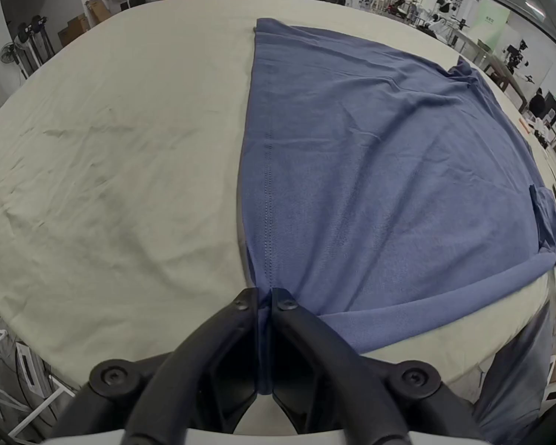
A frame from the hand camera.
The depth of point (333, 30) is 292 millimeters.
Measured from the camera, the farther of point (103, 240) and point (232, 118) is point (232, 118).
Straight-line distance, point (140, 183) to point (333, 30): 449 millimeters.
